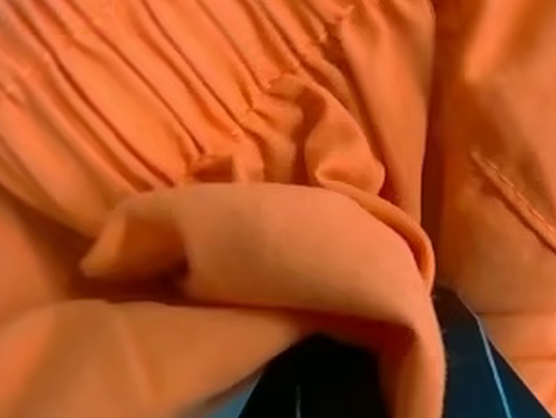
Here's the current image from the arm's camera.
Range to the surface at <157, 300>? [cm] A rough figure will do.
7 cm
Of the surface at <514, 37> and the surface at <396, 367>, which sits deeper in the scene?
the surface at <514, 37>
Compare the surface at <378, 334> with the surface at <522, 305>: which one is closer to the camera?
the surface at <378, 334>
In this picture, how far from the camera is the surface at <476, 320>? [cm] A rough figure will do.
7 cm
